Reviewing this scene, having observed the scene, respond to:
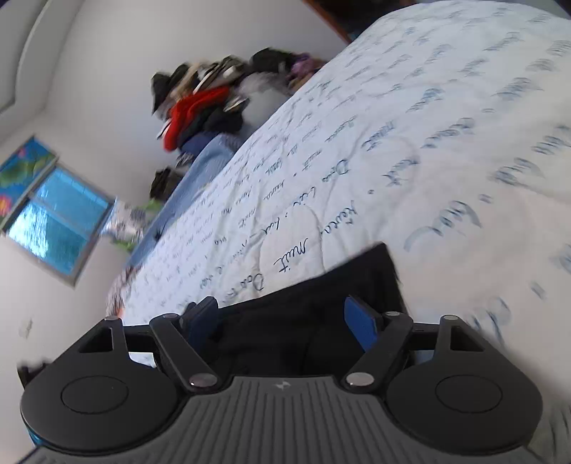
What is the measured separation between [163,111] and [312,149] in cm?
211.8

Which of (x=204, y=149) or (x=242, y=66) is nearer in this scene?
(x=204, y=149)

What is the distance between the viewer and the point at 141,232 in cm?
225.1

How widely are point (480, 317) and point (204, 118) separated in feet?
6.422

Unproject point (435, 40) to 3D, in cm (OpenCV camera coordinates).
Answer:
(19.0, -25.2, 22.5)

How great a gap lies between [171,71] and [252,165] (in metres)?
2.209

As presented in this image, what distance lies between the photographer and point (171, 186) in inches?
105.46

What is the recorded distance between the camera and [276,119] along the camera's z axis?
540mm

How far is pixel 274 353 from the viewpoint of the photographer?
0.176m

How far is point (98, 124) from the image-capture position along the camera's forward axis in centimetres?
220.4

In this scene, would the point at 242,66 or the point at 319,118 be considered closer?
the point at 319,118

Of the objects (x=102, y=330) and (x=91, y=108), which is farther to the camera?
(x=91, y=108)

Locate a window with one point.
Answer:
[54, 221]

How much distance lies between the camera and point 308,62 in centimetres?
170.8

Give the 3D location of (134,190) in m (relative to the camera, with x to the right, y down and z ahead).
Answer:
(-1.708, -0.577, 2.666)

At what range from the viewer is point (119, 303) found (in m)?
1.219

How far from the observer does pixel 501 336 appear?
0.089 meters

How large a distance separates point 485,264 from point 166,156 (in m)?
3.008
